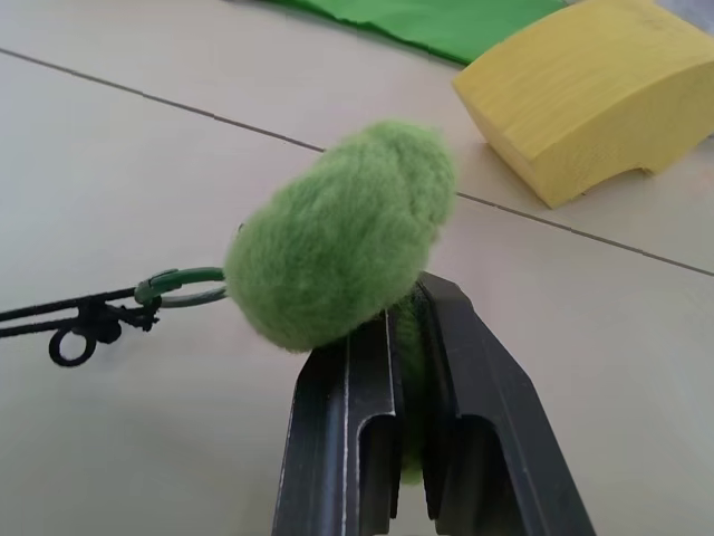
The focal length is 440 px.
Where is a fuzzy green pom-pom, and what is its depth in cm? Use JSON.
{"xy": [346, 233], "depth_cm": 6.3}
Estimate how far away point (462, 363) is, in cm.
6.3
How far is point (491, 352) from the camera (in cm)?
6.5
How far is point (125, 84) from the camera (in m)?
0.211
